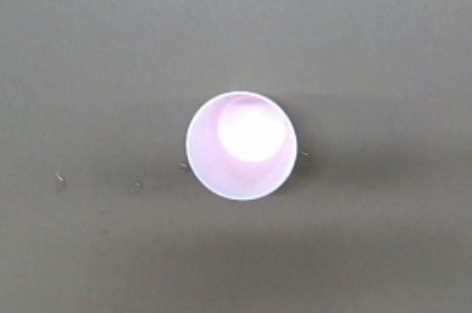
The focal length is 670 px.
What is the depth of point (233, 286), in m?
0.555
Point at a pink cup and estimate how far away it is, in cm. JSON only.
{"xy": [240, 140], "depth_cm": 53.3}
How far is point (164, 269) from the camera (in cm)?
55.4
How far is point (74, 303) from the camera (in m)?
0.559
